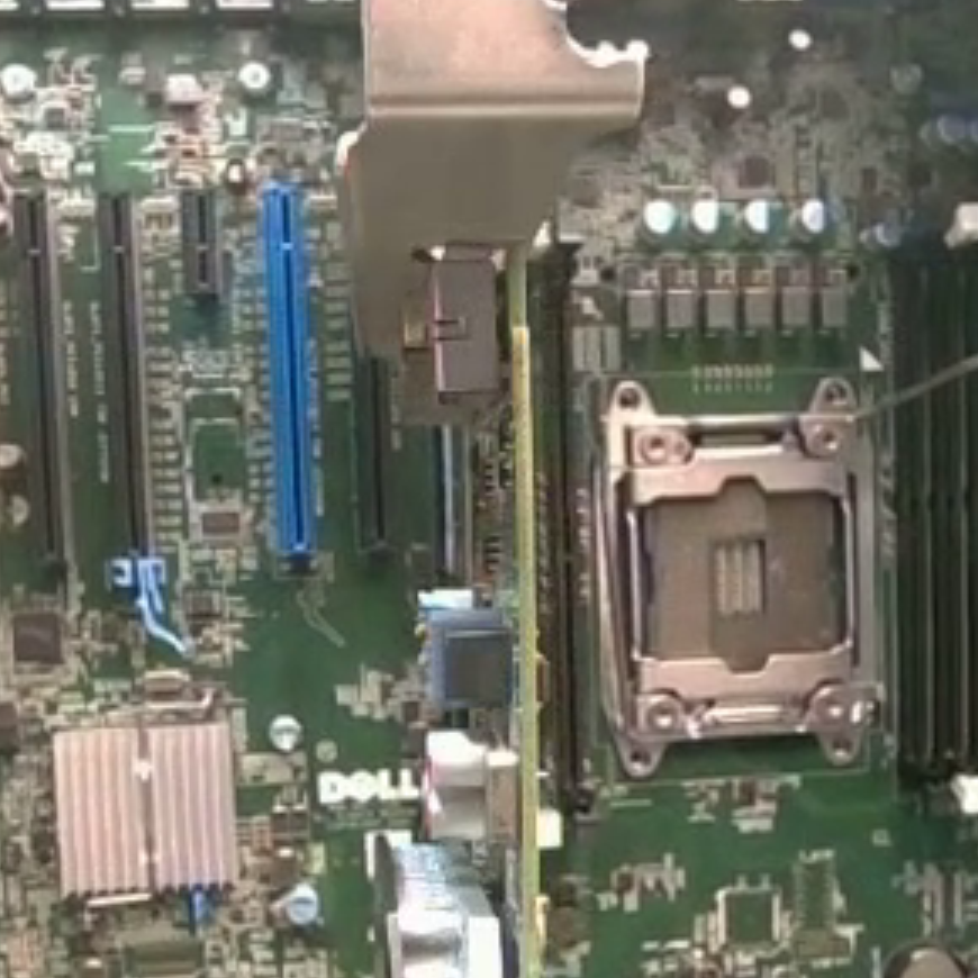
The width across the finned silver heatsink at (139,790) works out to 44 mm.
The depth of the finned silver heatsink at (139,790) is 337 mm.
